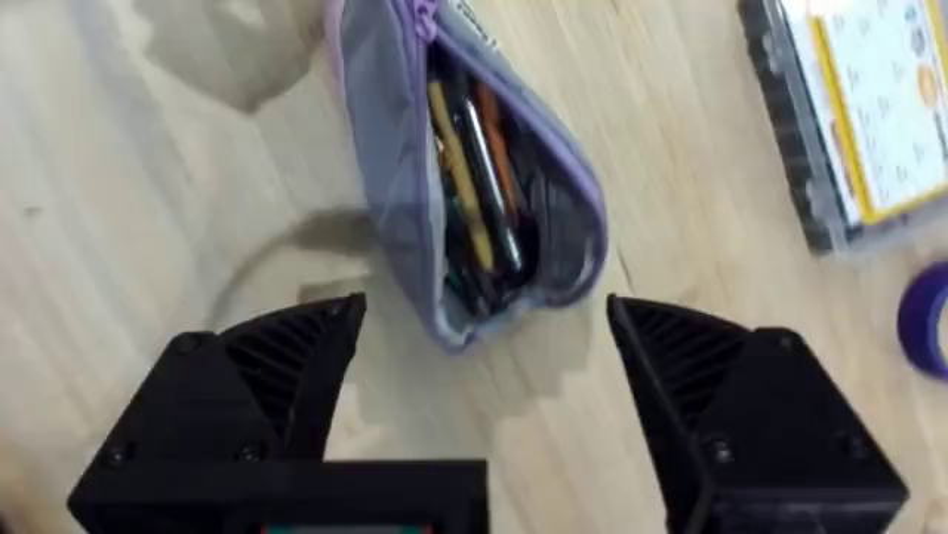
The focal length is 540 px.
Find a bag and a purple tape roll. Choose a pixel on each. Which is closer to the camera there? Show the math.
Bag: at (403, 42), depth ≈ 24.2 cm
Purple tape roll: at (926, 295), depth ≈ 40.0 cm
Comparison: 24.2 < 40.0
Closer to the camera: bag
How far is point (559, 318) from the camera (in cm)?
36.5
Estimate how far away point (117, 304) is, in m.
0.314
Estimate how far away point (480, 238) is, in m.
0.319
